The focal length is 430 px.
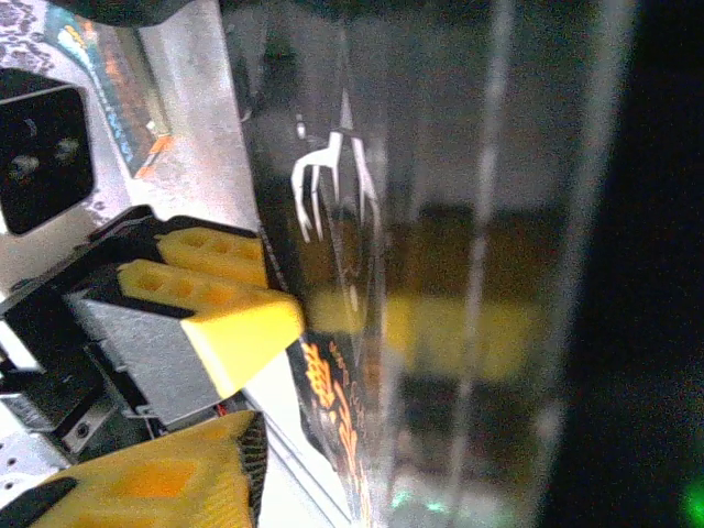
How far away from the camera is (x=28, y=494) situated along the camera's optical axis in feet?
0.200

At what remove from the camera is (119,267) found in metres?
0.153

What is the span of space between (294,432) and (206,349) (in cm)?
16.5

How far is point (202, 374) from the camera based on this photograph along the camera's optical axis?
14.4 cm

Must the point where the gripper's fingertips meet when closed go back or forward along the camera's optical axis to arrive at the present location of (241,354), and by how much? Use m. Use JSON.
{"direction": "forward", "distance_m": 0.050}

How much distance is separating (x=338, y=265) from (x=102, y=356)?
0.102 meters

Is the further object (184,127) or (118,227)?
(184,127)

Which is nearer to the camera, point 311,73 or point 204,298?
point 311,73

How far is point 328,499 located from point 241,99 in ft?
0.777

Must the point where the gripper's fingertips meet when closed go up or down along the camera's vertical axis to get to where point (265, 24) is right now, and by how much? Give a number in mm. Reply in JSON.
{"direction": "up", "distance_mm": 96}

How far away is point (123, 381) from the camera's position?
0.539 ft

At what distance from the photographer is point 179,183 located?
12.77 inches

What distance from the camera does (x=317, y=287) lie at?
135 millimetres

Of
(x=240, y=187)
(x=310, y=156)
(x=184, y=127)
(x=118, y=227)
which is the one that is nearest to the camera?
(x=310, y=156)

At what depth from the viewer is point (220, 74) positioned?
18.5cm

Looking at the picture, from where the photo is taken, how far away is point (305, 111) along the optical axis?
105 millimetres

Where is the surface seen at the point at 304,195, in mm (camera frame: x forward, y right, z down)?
(119, -13, -20)

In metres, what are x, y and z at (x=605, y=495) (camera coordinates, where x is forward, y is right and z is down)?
(0.061, 0.036, 0.032)

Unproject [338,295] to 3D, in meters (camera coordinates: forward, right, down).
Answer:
(0.122, -0.004, 0.007)

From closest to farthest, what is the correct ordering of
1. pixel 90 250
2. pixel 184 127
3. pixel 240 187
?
1. pixel 90 250
2. pixel 240 187
3. pixel 184 127

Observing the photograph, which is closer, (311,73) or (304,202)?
(311,73)

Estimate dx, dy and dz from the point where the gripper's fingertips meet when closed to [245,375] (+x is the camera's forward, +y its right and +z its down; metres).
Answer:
(0.054, -0.037, 0.001)

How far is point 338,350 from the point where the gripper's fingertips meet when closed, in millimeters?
42

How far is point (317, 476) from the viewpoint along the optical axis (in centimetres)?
26.6

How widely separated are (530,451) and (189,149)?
256 mm

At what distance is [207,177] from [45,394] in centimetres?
15.0

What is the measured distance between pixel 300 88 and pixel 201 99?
5.42 inches
